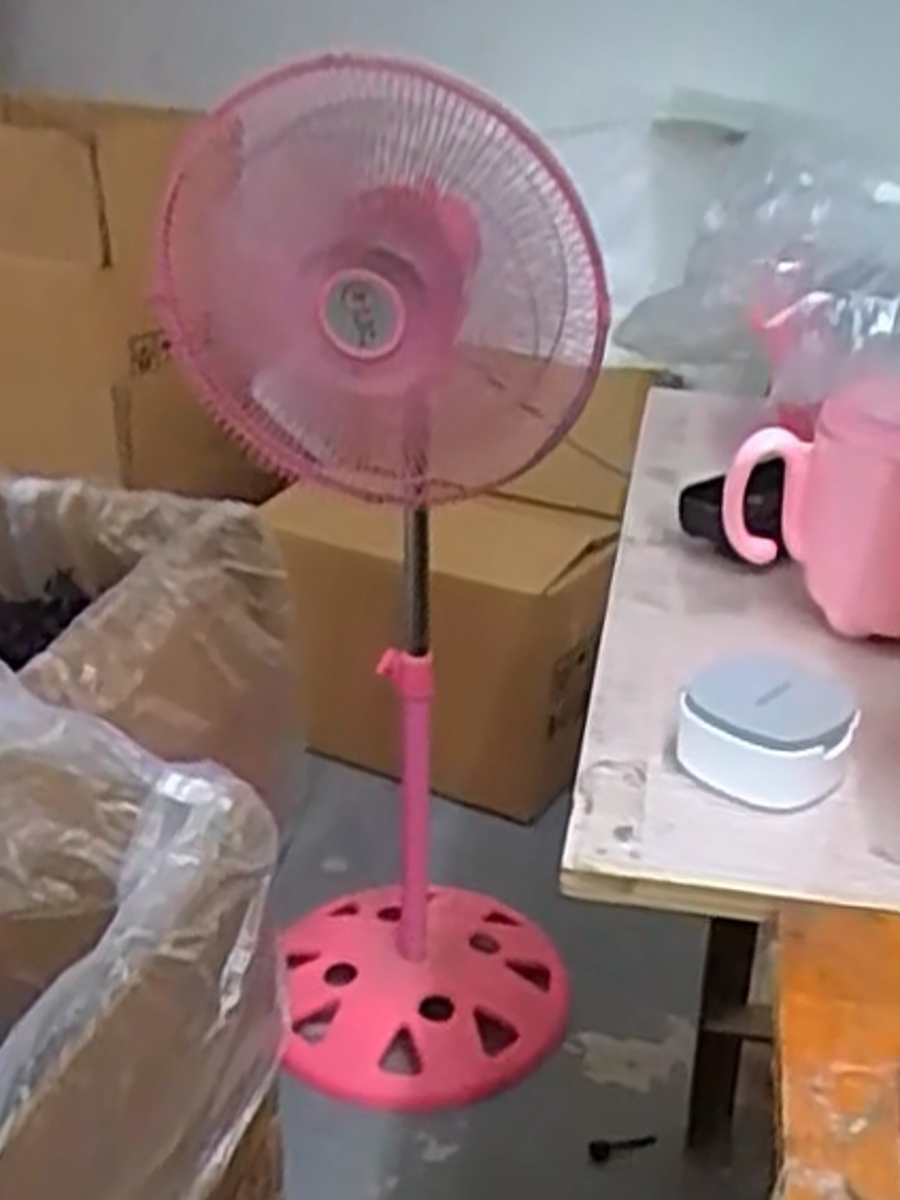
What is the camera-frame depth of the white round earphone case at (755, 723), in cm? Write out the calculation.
Edge pixels: (675, 725), (858, 725)
Real span across the view ≈ 6.2 cm
Apparent span = 858 - 675 = 183 px
Focal length ≈ 1400 px
Depth = focal length * real span / apparent span = 1400 * 6.2 / 183 = 47.4 cm
